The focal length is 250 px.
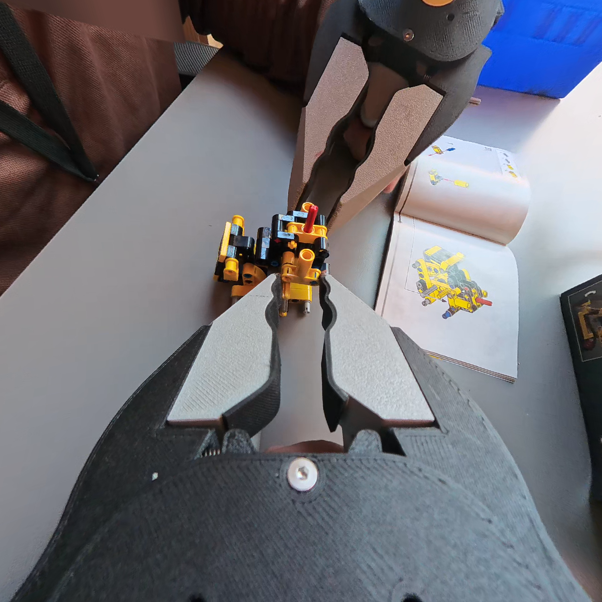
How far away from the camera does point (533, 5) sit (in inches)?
10.31

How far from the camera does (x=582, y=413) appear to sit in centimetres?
16.4

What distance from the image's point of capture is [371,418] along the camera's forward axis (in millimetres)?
65

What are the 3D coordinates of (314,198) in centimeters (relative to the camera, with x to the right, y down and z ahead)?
(1.2, -9.2, 22.5)

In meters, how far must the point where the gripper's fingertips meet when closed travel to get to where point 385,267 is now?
0.077

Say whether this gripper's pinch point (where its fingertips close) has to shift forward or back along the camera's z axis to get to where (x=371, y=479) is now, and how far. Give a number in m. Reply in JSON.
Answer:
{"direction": "back", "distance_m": 0.104}

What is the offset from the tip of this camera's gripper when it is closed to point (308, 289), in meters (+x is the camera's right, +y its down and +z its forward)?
(0.005, 0.007, 0.003)

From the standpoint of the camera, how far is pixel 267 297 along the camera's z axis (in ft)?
0.366

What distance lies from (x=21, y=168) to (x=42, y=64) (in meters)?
0.068

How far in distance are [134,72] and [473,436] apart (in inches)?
12.95

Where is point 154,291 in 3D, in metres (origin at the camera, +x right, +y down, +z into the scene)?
(-0.101, -0.006, 0.174)

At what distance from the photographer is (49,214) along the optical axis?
19.4 centimetres

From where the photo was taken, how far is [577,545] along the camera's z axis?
134mm

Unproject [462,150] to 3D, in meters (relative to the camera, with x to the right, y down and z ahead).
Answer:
(0.150, -0.140, 0.235)

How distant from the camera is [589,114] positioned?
32.8 cm

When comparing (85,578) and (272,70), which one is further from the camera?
(272,70)

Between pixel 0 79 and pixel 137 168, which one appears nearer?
pixel 0 79

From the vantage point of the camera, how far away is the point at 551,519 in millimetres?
138

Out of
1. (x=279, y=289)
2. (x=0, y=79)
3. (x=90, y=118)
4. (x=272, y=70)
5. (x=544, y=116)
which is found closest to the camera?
(x=279, y=289)

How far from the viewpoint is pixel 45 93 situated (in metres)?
0.165

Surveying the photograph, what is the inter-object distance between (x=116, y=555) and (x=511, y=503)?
0.071m

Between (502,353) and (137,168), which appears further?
(137,168)

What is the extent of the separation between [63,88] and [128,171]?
58 mm

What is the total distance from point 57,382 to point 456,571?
0.196 meters

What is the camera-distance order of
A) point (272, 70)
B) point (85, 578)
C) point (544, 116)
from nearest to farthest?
point (85, 578)
point (272, 70)
point (544, 116)

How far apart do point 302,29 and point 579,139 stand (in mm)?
342

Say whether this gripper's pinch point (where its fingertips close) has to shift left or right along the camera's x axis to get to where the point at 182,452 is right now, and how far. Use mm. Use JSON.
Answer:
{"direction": "left", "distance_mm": 26}
